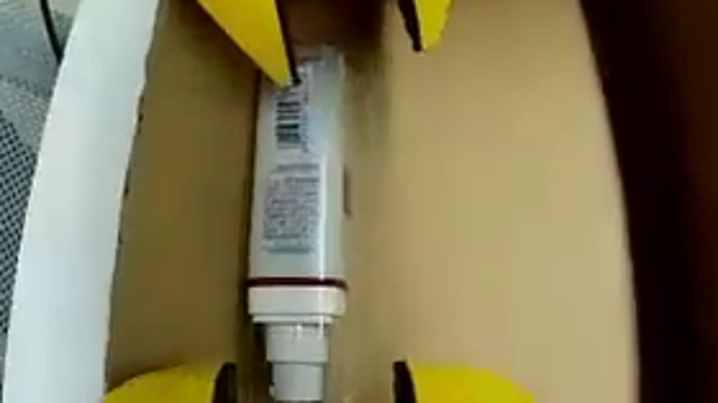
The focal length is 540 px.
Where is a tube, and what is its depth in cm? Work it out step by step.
Location: (298, 193)
Edges: (252, 232), (342, 232)
Apparent span = 342 − 252 = 90 px
Actual span ≈ 2.6 cm
Depth = focal length × actual span ÷ apparent span = 540 × 2.6 ÷ 90 = 15.6 cm
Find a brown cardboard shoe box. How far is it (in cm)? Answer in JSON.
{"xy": [680, 186], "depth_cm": 14.0}
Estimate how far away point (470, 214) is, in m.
0.170
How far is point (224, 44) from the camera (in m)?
0.155
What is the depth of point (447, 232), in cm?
17.0
